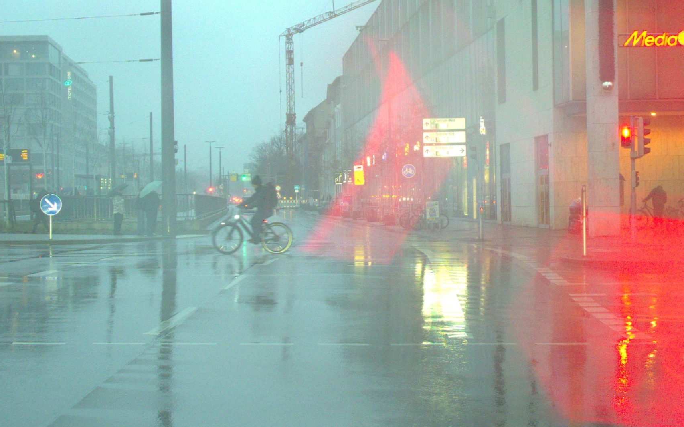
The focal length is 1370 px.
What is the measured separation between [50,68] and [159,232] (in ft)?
25.2

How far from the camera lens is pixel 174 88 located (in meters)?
45.7

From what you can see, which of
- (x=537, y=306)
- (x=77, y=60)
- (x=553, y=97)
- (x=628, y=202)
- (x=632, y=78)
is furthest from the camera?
(x=537, y=306)

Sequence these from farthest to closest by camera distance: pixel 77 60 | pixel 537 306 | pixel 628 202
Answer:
pixel 537 306 → pixel 628 202 → pixel 77 60

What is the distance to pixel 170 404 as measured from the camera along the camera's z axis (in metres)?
9.40

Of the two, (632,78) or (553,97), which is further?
(553,97)

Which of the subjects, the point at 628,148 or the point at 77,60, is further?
the point at 628,148

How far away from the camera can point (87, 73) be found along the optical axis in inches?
1544

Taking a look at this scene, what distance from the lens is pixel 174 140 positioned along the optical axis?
45359 millimetres

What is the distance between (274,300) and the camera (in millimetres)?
31126

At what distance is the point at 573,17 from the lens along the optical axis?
4952 cm

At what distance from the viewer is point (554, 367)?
5601 centimetres

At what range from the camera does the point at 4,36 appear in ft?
127

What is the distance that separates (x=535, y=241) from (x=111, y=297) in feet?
73.9

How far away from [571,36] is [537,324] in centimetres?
1260

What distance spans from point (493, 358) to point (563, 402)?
332cm

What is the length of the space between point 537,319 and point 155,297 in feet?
70.4

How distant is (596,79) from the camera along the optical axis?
159ft

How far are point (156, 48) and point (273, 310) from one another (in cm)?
1131

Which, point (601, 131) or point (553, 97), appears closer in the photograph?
point (601, 131)

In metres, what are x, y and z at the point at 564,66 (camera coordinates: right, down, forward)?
(8.24, -5.42, 51.04)

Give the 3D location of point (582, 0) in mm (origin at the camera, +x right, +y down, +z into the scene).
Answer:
(8466, -7452, 48449)

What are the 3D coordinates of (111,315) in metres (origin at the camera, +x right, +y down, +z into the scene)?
(-6.63, 2.90, 39.50)
